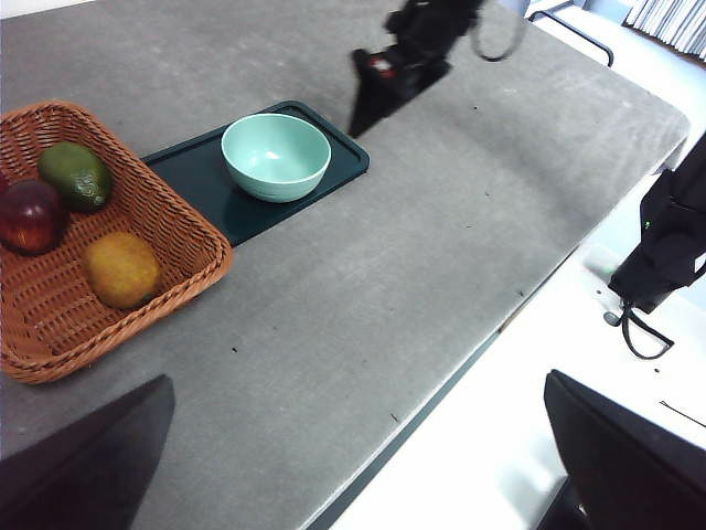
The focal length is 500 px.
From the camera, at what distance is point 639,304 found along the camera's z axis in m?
0.56

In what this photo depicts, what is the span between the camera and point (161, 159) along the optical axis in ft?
1.94

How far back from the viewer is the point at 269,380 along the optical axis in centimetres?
44.8

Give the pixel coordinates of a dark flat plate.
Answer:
[332, 177]

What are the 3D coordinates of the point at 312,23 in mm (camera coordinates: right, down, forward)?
(-83, -415, 862)

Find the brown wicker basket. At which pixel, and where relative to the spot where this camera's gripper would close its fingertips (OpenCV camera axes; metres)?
(189, 228), offset (-0.161, -0.065, 0.343)

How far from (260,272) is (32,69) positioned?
0.44 metres

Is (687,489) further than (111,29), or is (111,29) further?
(111,29)

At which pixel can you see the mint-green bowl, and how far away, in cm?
(276, 156), 61.9 cm

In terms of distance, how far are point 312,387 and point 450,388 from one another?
0.436 feet

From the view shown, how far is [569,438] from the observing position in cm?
10.9

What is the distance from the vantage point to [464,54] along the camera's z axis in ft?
2.93

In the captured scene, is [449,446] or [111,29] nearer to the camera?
[449,446]

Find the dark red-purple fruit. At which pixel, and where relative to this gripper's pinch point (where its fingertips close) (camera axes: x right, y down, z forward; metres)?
[31, 215], offset (-0.289, -0.073, 0.315)

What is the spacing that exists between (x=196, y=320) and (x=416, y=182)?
1.089 ft

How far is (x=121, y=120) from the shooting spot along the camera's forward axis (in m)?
0.62

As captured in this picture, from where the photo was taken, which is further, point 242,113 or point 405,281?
point 242,113

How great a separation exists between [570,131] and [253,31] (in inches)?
20.99

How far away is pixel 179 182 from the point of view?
575mm

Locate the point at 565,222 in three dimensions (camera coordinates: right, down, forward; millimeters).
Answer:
(268, -57, 660)

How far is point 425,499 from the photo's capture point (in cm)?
41.3

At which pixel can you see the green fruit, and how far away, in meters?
(75, 177), 0.477 meters
